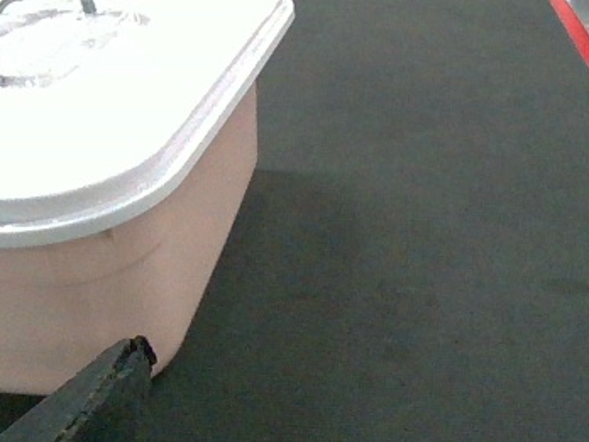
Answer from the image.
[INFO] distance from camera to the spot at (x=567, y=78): 31 inches
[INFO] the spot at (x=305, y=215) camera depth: 21 inches
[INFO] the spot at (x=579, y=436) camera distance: 14 inches
